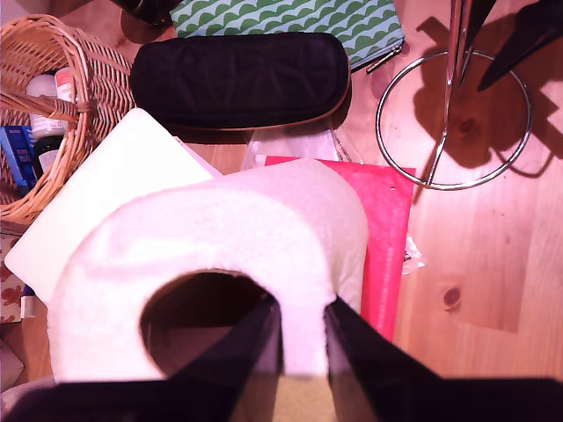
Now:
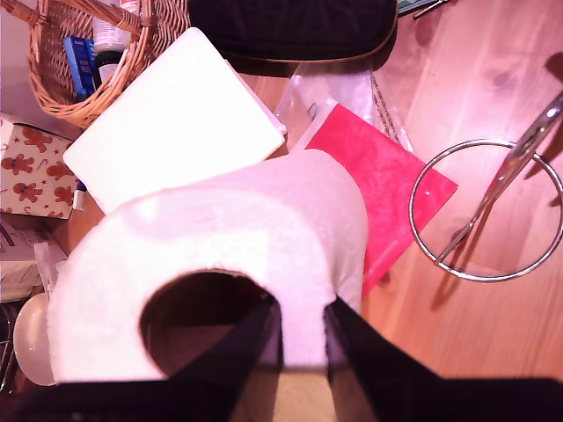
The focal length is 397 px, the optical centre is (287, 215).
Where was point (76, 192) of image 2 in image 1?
[24, 298]
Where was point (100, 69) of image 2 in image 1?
[40, 157]
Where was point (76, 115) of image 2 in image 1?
[15, 215]
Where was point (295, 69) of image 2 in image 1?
[251, 135]
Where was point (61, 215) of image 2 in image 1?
[12, 319]
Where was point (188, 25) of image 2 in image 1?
[132, 102]
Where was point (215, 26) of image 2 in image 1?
[159, 102]
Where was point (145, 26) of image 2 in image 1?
[83, 112]
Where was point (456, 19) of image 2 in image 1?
[410, 70]
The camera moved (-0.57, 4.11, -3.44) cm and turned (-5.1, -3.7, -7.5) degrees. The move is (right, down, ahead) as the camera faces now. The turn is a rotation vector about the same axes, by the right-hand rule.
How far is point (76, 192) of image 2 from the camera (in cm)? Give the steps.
Same point in image 1: (24, 298)
Lens distortion: small
Without the rotation = (24, 298) rotated by (5.1, 3.7, 7.5) degrees = (56, 228)
Parallax in y = 228 - 192 = 36 px
Pixels from centre = 228 - 215 = 13 px
Depth = (focal length * move down - pixels from centre * move ahead) / parallax = (397 * 4.11 - 13 * (-3.44)) / 36 = (1631.67 - (-44.72)) / 36 = 1676.39 / 36 = 46.6 cm
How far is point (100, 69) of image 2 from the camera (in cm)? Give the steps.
Same point in image 1: (40, 157)
Lens distortion: small
Without the rotation = (40, 157) rotated by (5.1, 3.7, 7.5) degrees = (81, 93)
Parallax in y = 93 - 69 = 24 px
Pixels from centre = 93 - 215 = -122 px
Depth = (focal length * move down - pixels from centre * move ahead) / parallax = (397 * 4.11 - (-122) * (-3.44)) / 24 = (1631.67 - 419.68) / 24 = 1211.99 / 24 = 50.5 cm
